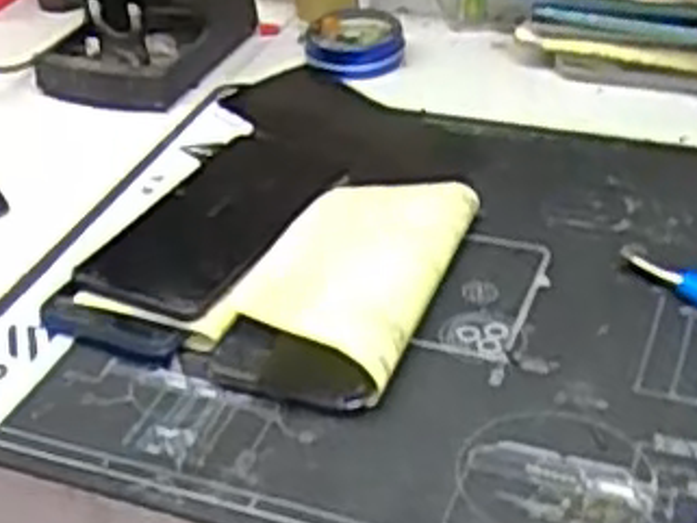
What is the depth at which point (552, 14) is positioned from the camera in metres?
0.746

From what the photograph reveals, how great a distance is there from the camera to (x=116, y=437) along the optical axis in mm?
495

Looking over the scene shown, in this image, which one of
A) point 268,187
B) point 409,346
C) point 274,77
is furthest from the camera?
point 274,77

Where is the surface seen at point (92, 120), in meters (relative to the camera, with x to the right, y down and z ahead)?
(-0.155, -0.085, 0.733)

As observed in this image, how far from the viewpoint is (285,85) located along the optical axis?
2.394 feet

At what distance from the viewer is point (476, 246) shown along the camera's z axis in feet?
1.971

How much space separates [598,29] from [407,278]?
25.3 cm

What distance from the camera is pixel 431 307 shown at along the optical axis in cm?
54.6

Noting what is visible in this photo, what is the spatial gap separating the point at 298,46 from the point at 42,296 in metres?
0.291

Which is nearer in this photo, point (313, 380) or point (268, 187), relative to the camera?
point (313, 380)

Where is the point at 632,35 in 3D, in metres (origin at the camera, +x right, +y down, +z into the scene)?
(0.161, -0.128, 0.706)

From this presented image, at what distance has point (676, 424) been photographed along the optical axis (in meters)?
0.493

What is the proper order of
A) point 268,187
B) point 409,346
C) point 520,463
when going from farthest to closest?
1. point 268,187
2. point 409,346
3. point 520,463

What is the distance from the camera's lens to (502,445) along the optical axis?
0.488m

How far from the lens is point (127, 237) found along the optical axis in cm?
59.9

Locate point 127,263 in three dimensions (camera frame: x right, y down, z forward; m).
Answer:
(-0.106, 0.001, 0.582)

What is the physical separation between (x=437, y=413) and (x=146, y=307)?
139 mm

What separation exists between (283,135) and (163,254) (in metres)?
0.108

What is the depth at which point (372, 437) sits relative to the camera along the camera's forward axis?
19.54 inches

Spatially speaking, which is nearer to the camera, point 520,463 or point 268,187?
point 520,463

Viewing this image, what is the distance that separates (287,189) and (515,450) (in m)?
0.191

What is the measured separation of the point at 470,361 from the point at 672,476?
97 mm

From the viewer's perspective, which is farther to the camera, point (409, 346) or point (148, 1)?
point (148, 1)
